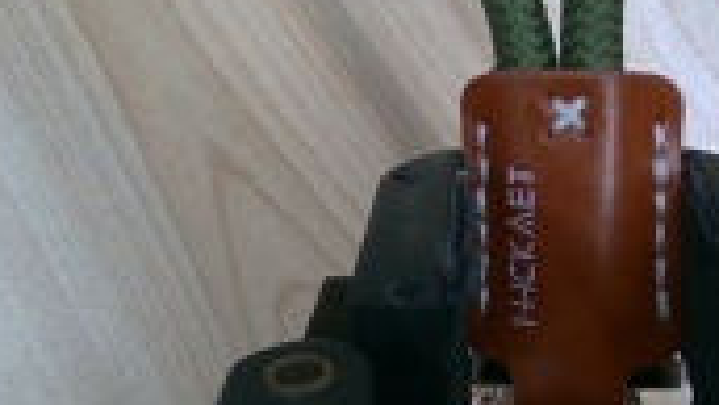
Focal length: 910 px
can see the keychain = Yes
